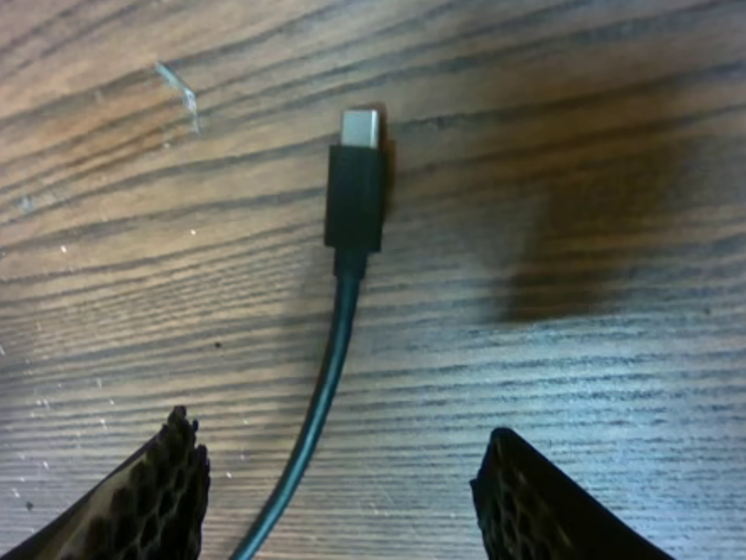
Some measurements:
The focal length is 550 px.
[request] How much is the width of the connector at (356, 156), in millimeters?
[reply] 11 mm
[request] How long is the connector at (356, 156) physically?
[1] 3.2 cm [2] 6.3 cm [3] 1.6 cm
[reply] [1] 3.2 cm
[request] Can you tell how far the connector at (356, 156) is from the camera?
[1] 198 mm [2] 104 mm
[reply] [2] 104 mm
